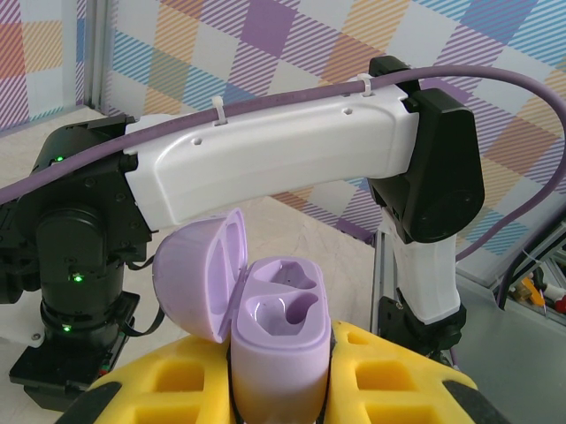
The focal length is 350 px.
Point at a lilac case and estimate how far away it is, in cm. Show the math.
Location: (279, 327)
Edges: (192, 222), (323, 399)
Apparent size = √((323 − 192)² + (399 − 222)²) = 220 px
True size ≈ 4.6 cm
Distance = focal length × true size ÷ apparent size = 350 × 4.6 ÷ 220 = 7.3 cm
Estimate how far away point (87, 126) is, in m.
0.219
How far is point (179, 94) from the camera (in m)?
0.773
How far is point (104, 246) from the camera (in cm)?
20.3
